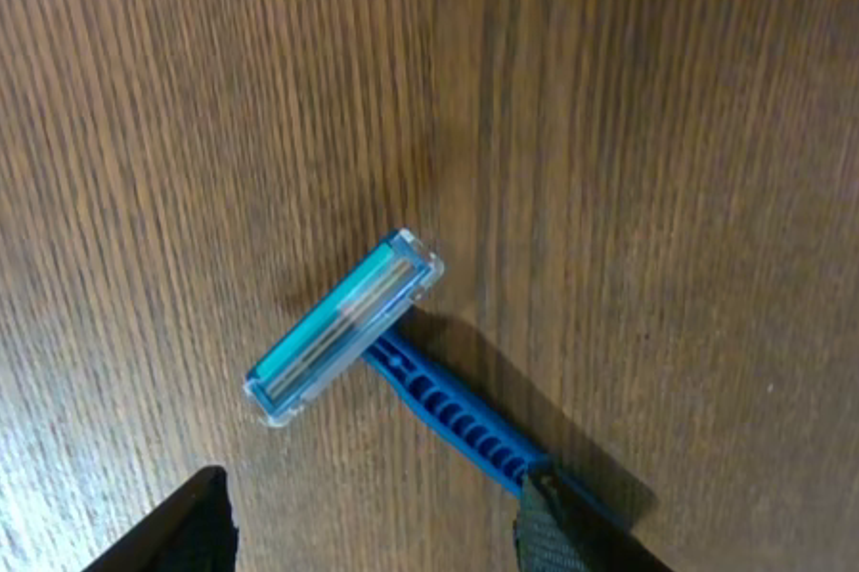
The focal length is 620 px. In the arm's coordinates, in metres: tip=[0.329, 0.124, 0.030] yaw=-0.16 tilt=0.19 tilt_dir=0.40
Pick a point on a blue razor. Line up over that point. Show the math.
Blue razor: pixel (347, 331)
Spot straight below the gripper: (344, 366)
Offset right in the picture ≈ -0.002 m
Offset up in the picture ≈ 0.017 m
Picture right, in the arm's axes = (cos(yaw), sin(yaw)) = (cos(-0.16), sin(-0.16)) = (0.987, -0.159)
Picture up, in the arm's axes = (-sin(yaw), cos(yaw)) = (0.159, 0.987)
Move = offset right * picture right + offset up * picture up = -0.002 * (0.987, -0.159) + 0.017 * (0.159, 0.987) = (0.001, 0.017) m
New position = tip + move = (0.329, 0.124) + (0.001, 0.017) = (0.330, 0.141) m
Length of the move = sqrt(0.001^2 + 0.017^2) = 0.017 m
Already lined up (within 0.02 m)? 0.017 < 0.02, so yes
